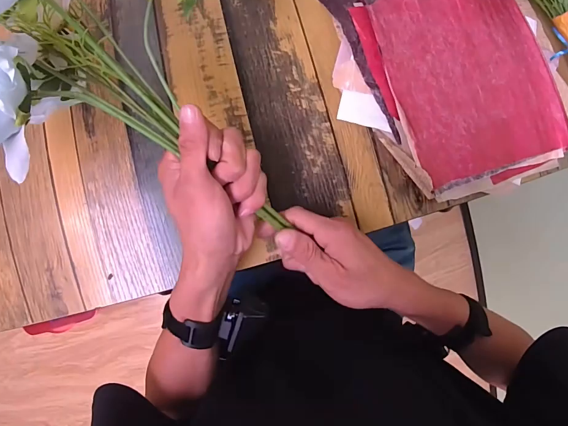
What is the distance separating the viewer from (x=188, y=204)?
0.268 metres

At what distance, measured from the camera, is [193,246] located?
0.938 feet

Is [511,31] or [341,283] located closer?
[341,283]

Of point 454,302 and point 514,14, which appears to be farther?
point 514,14

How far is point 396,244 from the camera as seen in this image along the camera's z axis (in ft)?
2.002

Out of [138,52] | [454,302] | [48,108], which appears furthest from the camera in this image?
[138,52]

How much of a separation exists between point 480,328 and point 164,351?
324 millimetres

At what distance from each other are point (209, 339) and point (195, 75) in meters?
0.279

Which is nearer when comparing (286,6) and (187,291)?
(187,291)

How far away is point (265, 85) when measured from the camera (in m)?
0.406

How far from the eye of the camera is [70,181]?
15.17 inches

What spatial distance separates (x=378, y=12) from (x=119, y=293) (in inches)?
17.41

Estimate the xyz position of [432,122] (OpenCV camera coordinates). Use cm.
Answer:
(17.3, -10.6, 41.0)

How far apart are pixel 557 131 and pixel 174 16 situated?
0.533 meters

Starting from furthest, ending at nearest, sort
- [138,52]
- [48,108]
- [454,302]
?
[138,52]
[454,302]
[48,108]

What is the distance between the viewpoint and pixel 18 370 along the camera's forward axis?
1062 millimetres

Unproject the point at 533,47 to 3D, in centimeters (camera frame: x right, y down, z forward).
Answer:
(35.5, -24.1, 42.1)

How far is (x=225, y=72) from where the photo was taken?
1.313 feet

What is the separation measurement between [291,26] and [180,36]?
13.0 cm

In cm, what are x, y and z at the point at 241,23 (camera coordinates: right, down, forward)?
(-5.2, -22.0, 40.2)

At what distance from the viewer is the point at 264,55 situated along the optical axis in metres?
0.406

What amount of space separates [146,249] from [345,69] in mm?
299

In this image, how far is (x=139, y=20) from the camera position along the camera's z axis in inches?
15.42
